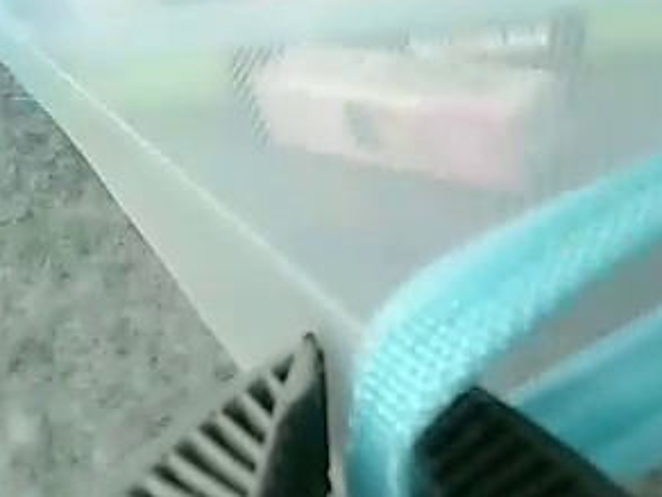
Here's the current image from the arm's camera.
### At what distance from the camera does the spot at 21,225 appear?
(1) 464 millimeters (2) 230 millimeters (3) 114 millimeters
2

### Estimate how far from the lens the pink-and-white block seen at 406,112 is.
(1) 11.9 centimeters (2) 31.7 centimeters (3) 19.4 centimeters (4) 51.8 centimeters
3

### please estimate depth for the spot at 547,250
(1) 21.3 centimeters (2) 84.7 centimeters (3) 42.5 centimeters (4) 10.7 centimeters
4

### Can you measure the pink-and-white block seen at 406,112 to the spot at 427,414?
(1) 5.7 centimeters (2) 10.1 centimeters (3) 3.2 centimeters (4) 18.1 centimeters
2

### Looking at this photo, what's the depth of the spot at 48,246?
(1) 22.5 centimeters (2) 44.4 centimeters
1

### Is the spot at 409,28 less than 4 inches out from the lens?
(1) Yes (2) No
2

